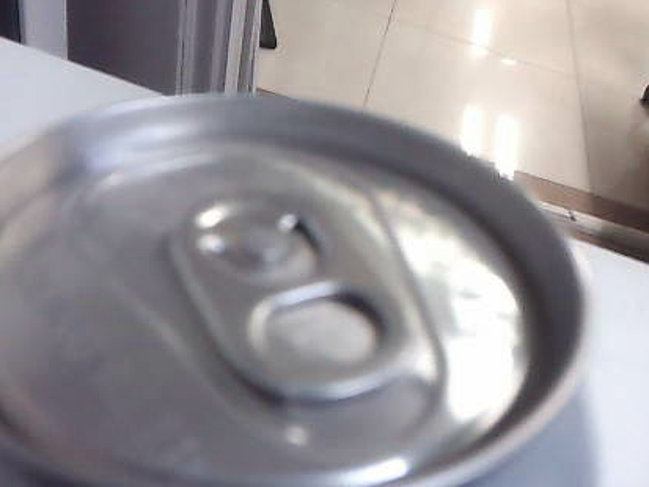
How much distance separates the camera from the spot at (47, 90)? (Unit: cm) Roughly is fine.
I'd estimate 27 centimetres.
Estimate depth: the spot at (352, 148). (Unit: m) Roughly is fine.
Maybe 0.30 metres.
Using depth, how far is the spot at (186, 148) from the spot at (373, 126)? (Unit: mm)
It's about 76 millimetres.
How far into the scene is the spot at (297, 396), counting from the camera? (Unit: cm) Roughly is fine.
It's about 20 centimetres away.
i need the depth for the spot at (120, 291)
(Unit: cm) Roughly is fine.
The camera is 21 centimetres from the spot at (120, 291).
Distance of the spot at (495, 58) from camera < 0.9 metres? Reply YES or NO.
NO.
